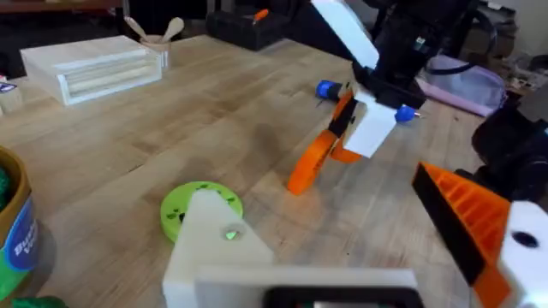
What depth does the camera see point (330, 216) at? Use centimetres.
Approximately 41.0 cm

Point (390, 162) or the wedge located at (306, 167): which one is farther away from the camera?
Point (390, 162)

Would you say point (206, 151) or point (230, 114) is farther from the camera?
Point (230, 114)

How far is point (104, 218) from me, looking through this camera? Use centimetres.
Approximately 34.7 cm

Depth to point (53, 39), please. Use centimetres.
Approximately 279.0 cm

